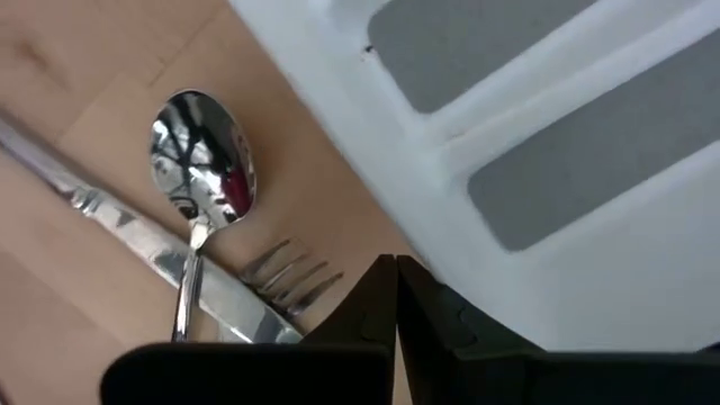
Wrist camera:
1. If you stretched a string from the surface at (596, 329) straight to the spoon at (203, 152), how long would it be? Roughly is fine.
15 centimetres
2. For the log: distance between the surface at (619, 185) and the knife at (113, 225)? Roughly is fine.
18 centimetres
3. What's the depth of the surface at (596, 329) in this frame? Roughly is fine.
13 centimetres
